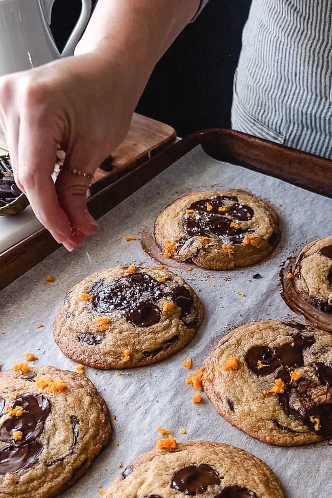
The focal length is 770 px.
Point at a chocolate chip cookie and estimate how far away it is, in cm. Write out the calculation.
Position in the image: (127, 317)
Opposite edges: (53, 331), (201, 305)
Apparent span = √((201 − 53)² + (331 − 305)²) = 150 px
Physical span ≈ 9.3 cm
Depth = focal length × physical span ÷ apparent span = 770 × 9.3 ÷ 150 = 47.7 cm
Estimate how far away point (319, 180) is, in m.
0.555
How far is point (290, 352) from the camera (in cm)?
44.8
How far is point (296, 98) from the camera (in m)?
0.528
